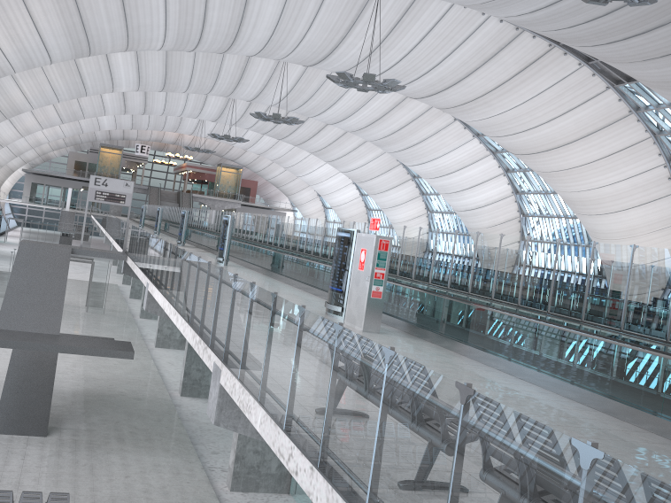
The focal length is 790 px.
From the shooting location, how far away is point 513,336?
12162 millimetres

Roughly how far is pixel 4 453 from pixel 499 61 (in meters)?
33.9

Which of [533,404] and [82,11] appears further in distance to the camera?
[82,11]

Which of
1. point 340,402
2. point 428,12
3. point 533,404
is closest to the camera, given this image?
point 340,402

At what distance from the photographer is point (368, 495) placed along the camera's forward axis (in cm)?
480

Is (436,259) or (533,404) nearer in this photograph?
(533,404)

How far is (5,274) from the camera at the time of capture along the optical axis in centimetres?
4519

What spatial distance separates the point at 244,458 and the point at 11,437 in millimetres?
6616

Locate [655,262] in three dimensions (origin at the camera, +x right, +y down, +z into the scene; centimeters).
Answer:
(468, 16, 1166)

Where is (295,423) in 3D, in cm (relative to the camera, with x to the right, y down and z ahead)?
(-33, 139, 637)

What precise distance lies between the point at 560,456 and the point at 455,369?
8.61 m

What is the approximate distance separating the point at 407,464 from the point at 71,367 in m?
28.9

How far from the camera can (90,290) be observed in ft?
153

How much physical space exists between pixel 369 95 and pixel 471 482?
59.1 m

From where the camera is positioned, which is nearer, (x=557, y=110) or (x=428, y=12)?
(x=428, y=12)

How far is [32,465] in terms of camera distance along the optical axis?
19.3 metres

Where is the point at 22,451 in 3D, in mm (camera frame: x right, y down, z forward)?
(-8098, 5164, 20209)

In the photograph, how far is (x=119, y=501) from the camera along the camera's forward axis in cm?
1783

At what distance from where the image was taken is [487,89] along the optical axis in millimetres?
46650

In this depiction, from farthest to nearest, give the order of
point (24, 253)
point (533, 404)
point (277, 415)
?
point (24, 253) > point (533, 404) > point (277, 415)

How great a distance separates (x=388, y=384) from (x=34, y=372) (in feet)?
72.6

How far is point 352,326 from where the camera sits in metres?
15.1

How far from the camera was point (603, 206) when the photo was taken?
52.3m
